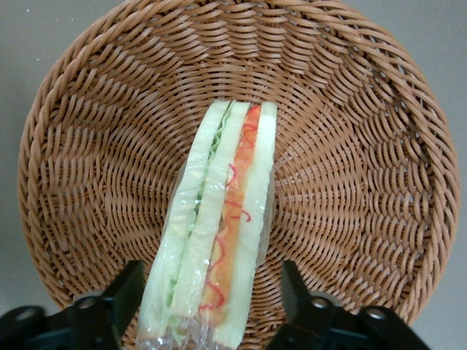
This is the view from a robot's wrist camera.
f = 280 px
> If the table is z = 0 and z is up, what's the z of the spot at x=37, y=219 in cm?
5.2cm.
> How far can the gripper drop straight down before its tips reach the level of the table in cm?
8.5cm.
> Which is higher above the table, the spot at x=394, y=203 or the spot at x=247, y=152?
The spot at x=247, y=152.
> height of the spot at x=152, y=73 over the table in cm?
1.9cm.
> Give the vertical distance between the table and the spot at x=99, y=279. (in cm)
3.2cm.
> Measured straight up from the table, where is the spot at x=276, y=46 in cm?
2.8cm.
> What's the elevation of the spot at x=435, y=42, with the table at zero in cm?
0.0cm.
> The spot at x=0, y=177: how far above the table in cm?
0.0cm.
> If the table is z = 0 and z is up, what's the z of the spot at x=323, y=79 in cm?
2.1cm.
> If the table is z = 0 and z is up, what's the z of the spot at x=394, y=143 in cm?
3.7cm.
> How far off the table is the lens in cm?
23.6cm.
